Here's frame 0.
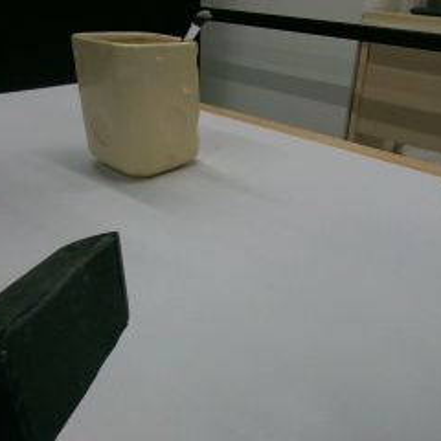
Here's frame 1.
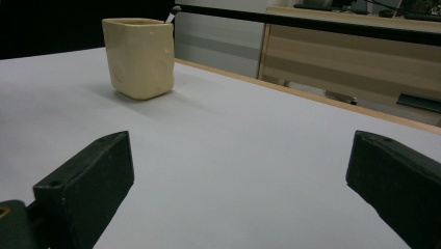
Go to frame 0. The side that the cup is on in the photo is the left.
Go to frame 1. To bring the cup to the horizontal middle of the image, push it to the right.
